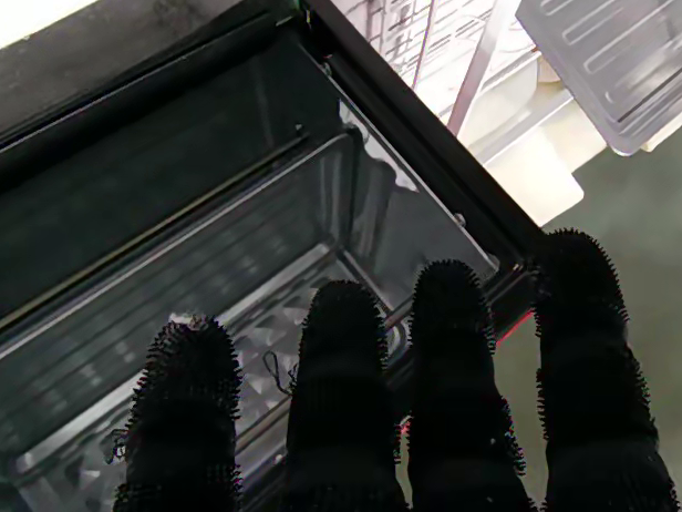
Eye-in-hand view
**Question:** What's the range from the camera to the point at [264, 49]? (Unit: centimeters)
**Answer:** Approximately 27.4 cm

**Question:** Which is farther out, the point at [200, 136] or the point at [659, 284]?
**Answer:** The point at [659, 284]

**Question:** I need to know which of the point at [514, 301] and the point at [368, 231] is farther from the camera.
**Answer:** The point at [368, 231]

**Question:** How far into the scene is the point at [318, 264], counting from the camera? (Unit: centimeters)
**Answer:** Approximately 41.9 cm

